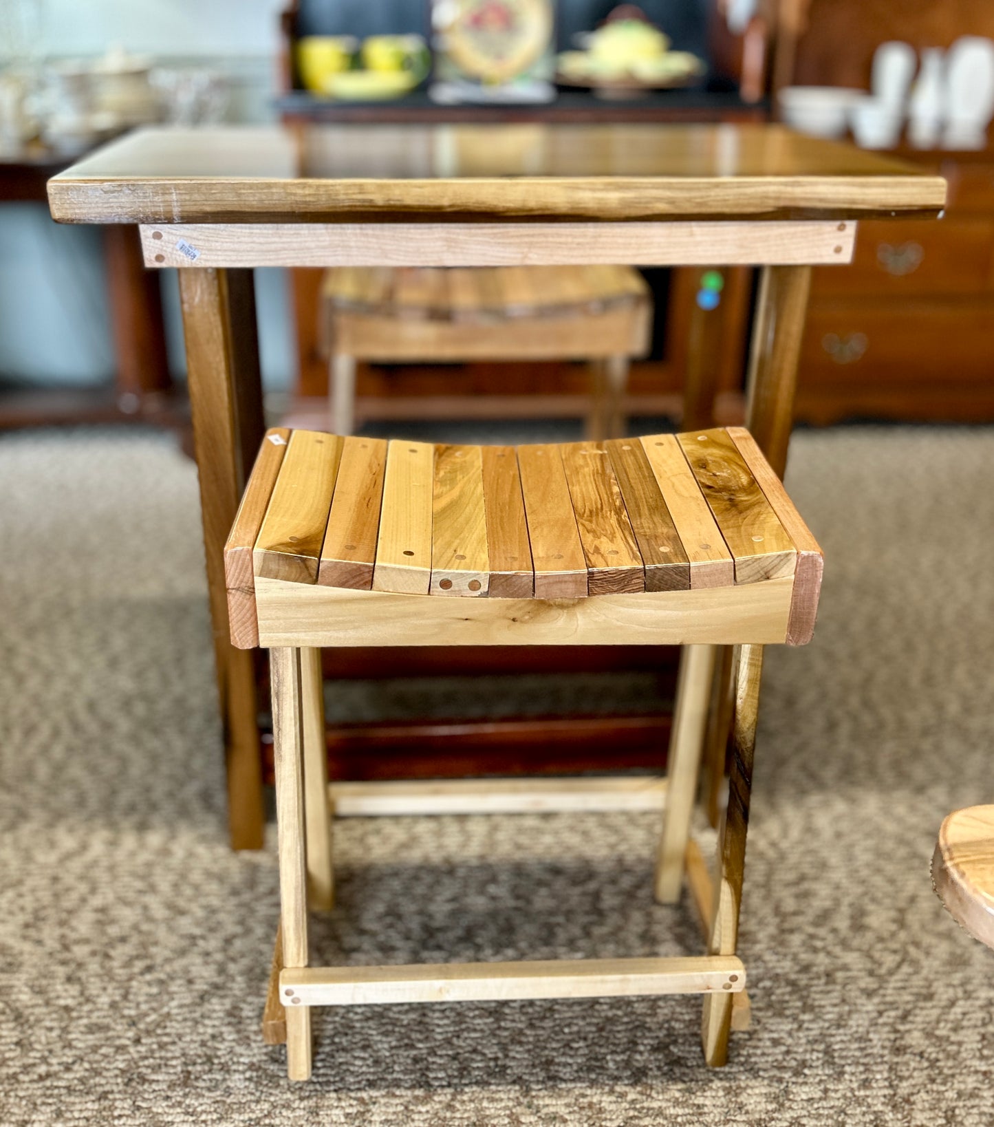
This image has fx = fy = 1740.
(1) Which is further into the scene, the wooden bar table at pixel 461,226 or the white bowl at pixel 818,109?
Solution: It would be the white bowl.
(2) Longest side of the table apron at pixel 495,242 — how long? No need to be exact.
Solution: around 0.8 m
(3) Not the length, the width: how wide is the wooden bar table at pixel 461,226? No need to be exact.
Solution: Around 0.8 m across.
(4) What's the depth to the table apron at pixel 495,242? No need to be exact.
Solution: 1.9 m, roughly.
